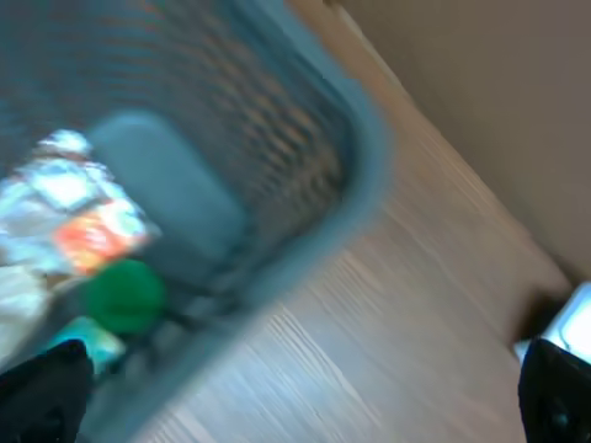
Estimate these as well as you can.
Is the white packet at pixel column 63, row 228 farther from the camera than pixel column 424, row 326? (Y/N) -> N
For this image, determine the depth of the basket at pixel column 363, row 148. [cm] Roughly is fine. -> Estimated at 26 cm.
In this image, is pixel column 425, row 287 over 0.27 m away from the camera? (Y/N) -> Y
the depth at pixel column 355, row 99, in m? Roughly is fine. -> Depth: 0.26 m.
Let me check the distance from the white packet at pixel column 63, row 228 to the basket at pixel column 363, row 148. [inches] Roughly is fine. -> Approximately 12 in.
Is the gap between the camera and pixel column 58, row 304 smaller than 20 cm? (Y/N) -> N
